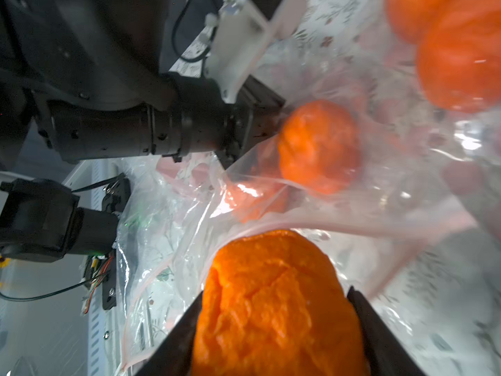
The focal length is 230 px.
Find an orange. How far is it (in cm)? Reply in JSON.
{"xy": [279, 330], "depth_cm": 6.4}
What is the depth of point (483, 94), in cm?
15.6
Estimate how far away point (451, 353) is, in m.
0.148
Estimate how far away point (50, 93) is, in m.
0.123
